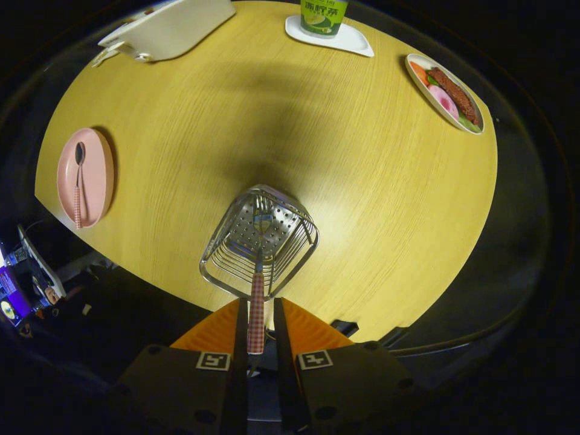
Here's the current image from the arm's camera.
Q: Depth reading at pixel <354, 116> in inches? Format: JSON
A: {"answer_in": 8.6}
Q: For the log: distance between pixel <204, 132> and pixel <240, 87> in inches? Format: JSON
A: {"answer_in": 3.6}
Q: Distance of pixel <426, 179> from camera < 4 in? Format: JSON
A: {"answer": false}
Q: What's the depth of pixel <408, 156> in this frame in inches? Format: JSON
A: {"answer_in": 9.1}
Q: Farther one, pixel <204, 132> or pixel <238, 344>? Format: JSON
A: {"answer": "pixel <204, 132>"}
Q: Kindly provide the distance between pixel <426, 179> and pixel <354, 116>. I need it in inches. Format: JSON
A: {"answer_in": 5.7}
